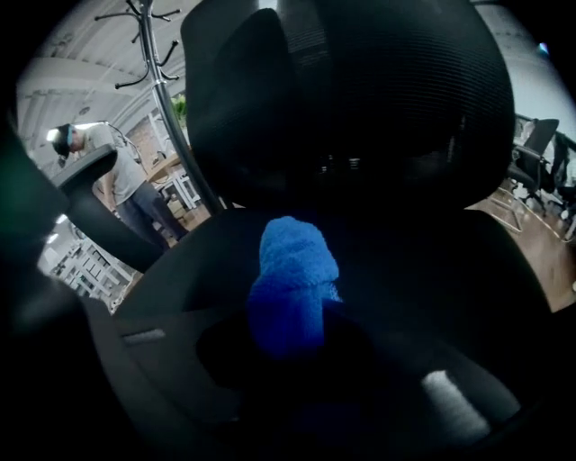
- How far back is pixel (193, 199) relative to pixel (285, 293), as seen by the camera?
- 220.8 cm
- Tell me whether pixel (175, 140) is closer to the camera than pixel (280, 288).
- No
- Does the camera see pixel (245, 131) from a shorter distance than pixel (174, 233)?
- Yes
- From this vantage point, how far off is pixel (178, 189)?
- 209.9 cm
